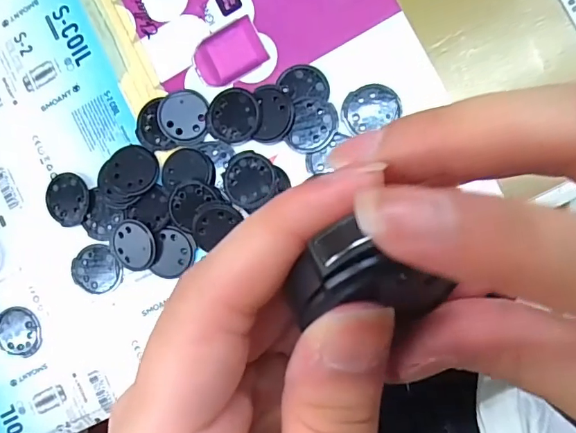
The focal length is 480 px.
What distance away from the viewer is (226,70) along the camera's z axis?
264 mm

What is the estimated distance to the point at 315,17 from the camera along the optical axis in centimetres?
25.9

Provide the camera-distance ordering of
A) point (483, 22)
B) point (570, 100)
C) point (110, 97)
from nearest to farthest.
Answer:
point (570, 100) < point (483, 22) < point (110, 97)

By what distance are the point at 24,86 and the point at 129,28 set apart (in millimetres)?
74

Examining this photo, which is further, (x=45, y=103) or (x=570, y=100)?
(x=45, y=103)

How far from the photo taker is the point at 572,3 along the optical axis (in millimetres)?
244

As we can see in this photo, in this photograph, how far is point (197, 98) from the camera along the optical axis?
0.264m

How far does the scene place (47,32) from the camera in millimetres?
277

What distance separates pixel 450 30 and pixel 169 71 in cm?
15.3

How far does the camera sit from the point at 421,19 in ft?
0.826

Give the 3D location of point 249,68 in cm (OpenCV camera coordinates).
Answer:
(-2.2, -8.2, 26.3)

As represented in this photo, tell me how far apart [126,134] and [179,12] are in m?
0.075

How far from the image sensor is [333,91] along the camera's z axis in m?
0.256

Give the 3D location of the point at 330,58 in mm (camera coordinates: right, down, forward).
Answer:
(23, -85, 257)

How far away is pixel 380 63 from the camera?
255 mm

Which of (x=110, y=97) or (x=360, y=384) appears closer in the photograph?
(x=360, y=384)

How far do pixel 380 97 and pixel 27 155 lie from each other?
20.7cm

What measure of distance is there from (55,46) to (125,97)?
0.055 m

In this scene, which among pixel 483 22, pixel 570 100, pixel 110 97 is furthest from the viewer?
pixel 110 97

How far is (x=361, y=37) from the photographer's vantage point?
0.257 meters

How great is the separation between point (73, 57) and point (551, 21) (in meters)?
0.260

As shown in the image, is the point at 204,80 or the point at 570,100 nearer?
the point at 570,100

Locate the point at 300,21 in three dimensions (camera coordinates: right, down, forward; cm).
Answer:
(0.7, -10.5, 25.9)
